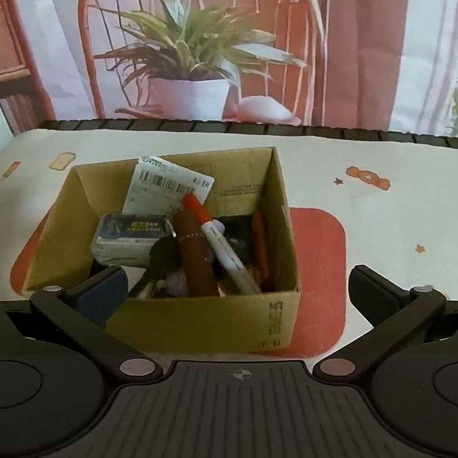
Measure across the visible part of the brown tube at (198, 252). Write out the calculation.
Physical size ≈ 2.5 cm
Edge pixels: (181, 257), (210, 250)
Size in pixels = √((210 − 181)² + (257 − 250)²) = 30 px
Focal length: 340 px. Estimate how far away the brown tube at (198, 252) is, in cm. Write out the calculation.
Distance from the camera = focal length × physical size ÷ size in pixels = 340 × 2.5 ÷ 30 = 28.3 cm
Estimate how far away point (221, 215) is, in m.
0.354
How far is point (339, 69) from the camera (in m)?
0.465
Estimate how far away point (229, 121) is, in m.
0.568
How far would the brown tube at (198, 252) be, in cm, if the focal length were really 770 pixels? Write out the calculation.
Distance from the camera = focal length × physical size ÷ size in pixels = 770 × 2.5 ÷ 30 = 64.2 cm
